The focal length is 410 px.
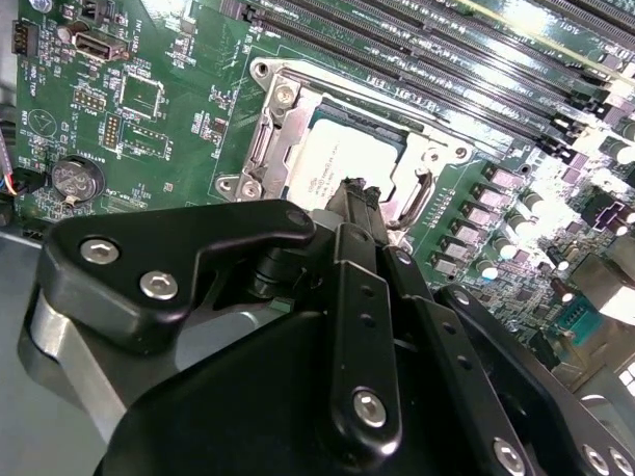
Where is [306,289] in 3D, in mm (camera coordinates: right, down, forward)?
(-3, 14, 110)

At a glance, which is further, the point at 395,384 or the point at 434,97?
the point at 434,97

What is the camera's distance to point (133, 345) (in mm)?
70

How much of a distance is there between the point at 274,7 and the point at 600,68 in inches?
5.16

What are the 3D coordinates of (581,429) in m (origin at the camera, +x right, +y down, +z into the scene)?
(0.055, 0.040, 0.084)

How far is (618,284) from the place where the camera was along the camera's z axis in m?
0.187

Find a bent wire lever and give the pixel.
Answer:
(414, 192)

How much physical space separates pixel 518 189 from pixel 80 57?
0.660ft

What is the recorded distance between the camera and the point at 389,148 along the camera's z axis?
175 mm

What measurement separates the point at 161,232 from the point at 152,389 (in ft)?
0.111

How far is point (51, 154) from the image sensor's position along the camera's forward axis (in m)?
0.191

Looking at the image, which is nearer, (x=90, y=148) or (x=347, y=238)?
(x=347, y=238)

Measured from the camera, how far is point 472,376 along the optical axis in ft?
0.263

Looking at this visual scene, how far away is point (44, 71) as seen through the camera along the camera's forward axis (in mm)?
172

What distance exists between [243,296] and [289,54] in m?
0.107

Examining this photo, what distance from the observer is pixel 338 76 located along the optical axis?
0.167m

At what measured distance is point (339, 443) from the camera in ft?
0.197
